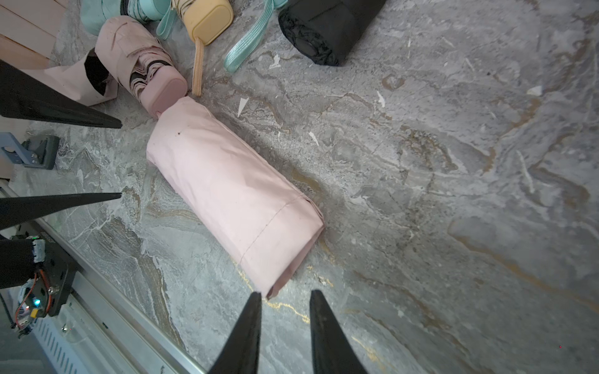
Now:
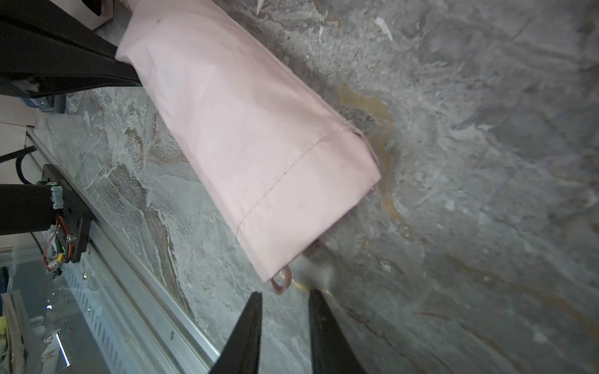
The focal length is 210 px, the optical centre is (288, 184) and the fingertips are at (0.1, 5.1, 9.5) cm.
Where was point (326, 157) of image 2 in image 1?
[290, 213]
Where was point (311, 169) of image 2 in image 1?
[282, 221]
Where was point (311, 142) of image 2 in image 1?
[281, 205]
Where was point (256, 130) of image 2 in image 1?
[247, 200]
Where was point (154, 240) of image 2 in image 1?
[148, 283]
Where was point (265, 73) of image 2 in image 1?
[251, 166]
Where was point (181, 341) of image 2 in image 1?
[171, 372]
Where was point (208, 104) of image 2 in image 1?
[215, 186]
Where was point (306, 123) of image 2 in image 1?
[278, 194]
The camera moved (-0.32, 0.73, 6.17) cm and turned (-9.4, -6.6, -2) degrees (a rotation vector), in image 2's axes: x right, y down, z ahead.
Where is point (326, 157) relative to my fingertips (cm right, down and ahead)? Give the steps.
Same point in image 1: (290, 213)
Lens distortion: small, but non-square pixels can throw off triangulation
Depth by eye ≈ 7.9 cm
Right of the camera = (x − centre x) × depth ÷ focal length = (326 − 288) × 7.9 ÷ 210 = 1.4 cm
Down from the camera = (y − centre y) × depth ÷ focal length = (157 − 184) × 7.9 ÷ 210 = -1.0 cm
Offset = (right, down, depth) − fingertips = (1.4, -1.0, 7.9) − (0.1, 5.1, 9.5) = (1.3, -6.1, -1.6) cm
If I closed now, would that point be between the fingertips? no
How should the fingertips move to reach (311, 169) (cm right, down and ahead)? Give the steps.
Same point in image 1: (282, 221)
Lens distortion: small, but non-square pixels can throw off triangulation
Depth by eye ≈ 8.0 cm
Right of the camera = (x − centre x) × depth ÷ focal length = (311 − 288) × 8.0 ÷ 210 = 0.9 cm
Down from the camera = (y − centre y) × depth ÷ focal length = (169 − 184) × 8.0 ÷ 210 = -0.6 cm
Offset = (right, down, depth) − fingertips = (0.9, -0.6, 8.0) − (0.1, 5.1, 9.5) = (0.8, -5.7, -1.5) cm
If I closed now, would that point be between the fingertips? no
